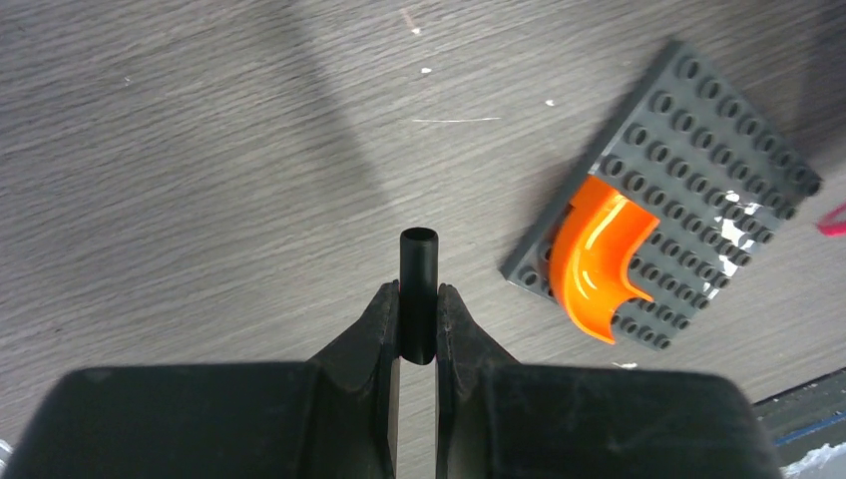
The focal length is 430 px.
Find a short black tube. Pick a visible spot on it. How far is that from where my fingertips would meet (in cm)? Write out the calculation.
Where the fingertips would meet: pixel (415, 294), depth ≈ 14.9 cm
Short black tube: pixel (419, 261), depth ≈ 11.9 cm
Forward = object depth - fingertip depth = 11.9 - 14.9 = -3.0 cm
Right of the fingertips ≈ 0.2 cm
Down from the fingertips ≈ -1.2 cm
Distance = sqrt(forward^2 + right^2 + down^2) = sqrt((-3.0)^2 + 0.2^2 + (-1.2)^2) = 3.2 cm
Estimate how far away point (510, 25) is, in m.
0.165
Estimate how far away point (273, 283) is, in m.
0.196
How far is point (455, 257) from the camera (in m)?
0.211
